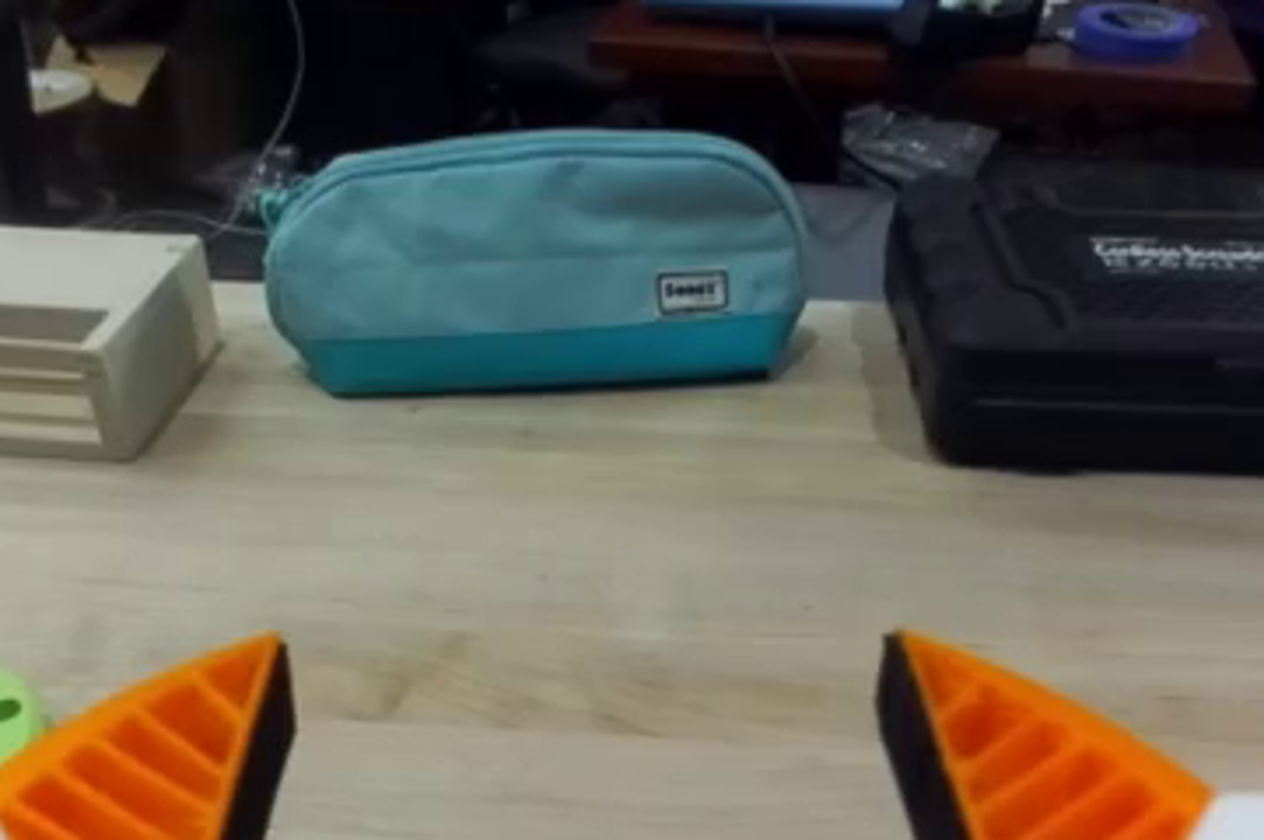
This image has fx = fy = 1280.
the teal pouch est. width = 10.6 centimetres
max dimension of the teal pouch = 23.4 centimetres
